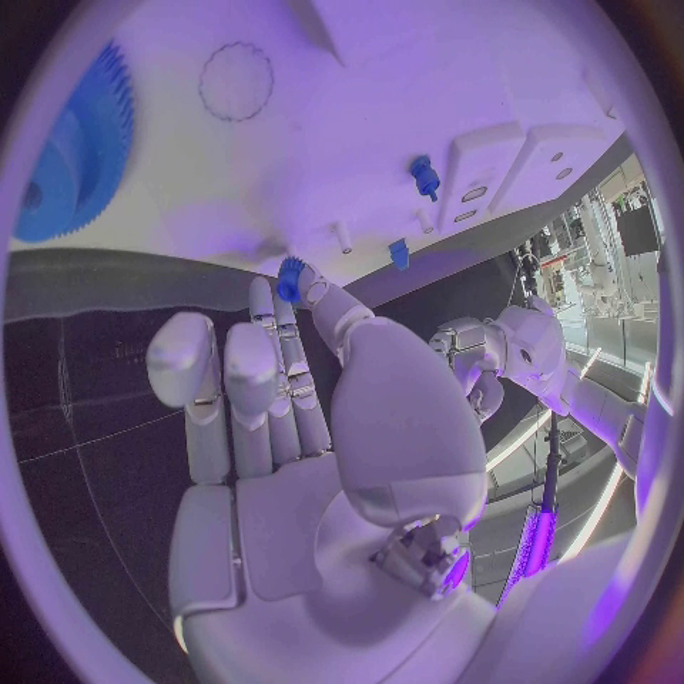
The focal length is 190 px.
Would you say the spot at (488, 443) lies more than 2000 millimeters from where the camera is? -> no
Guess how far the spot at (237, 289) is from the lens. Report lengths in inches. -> 7.1 inches
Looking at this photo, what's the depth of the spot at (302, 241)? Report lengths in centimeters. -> 14.6 centimeters
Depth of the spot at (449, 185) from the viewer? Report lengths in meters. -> 0.111 meters
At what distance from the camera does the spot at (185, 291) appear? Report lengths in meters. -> 0.137 meters
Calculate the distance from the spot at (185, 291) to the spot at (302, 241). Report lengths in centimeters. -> 11.0 centimeters
